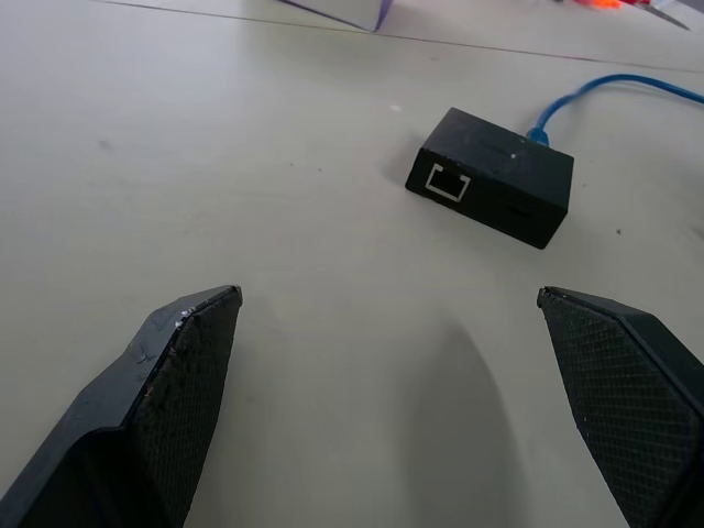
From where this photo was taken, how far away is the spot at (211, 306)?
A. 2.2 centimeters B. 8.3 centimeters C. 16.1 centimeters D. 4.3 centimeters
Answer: B
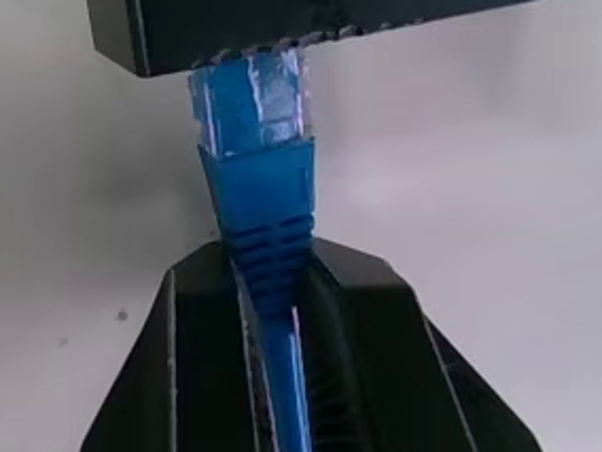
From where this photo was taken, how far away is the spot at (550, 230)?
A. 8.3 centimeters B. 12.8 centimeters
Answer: B
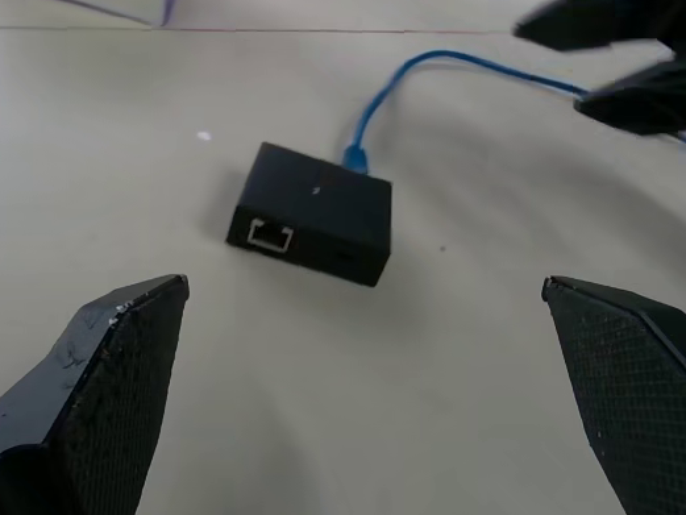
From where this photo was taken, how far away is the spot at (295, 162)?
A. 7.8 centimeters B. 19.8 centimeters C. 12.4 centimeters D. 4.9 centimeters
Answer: B
